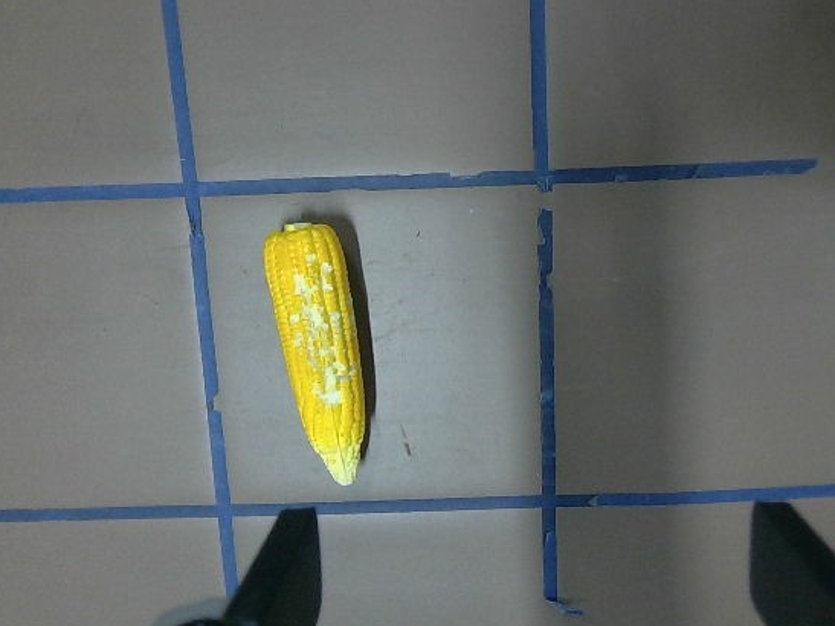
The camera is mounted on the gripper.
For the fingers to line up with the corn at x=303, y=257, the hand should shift 12.3 cm left.
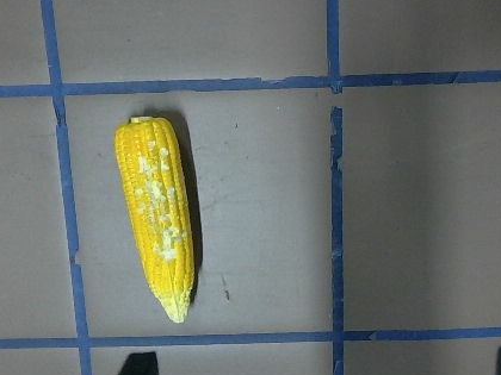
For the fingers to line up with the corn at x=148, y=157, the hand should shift 12.0 cm left.
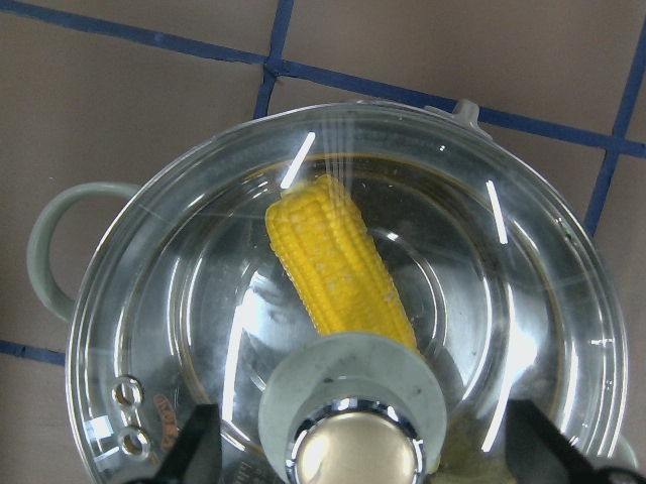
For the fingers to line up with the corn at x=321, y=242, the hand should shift 1.4 cm left.
